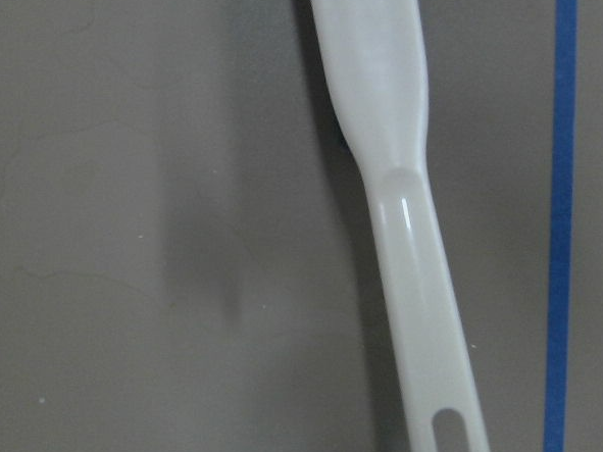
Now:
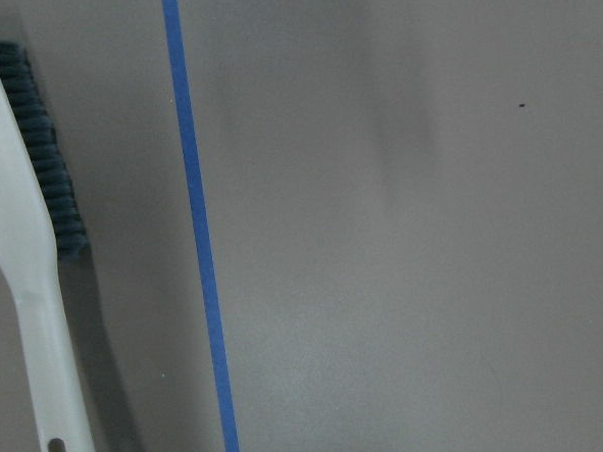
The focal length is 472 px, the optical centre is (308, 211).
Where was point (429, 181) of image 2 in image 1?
out of view
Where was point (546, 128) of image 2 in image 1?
out of view
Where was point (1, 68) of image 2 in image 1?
out of view
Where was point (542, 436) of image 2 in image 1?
out of view
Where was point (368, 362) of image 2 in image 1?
out of view
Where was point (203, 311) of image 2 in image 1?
[546, 260]
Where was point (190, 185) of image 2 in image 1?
[557, 75]
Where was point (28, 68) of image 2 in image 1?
out of view
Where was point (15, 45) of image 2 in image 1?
out of view
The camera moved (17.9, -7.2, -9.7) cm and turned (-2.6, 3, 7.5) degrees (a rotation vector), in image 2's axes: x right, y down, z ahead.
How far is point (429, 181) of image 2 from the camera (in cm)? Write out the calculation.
Match in image 1: out of view, so can't triangulate
Depth by eye ≈ 33.1 cm
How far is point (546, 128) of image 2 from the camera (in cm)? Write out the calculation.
Match in image 1: out of view, so can't triangulate
Depth by eye ≈ 33.0 cm
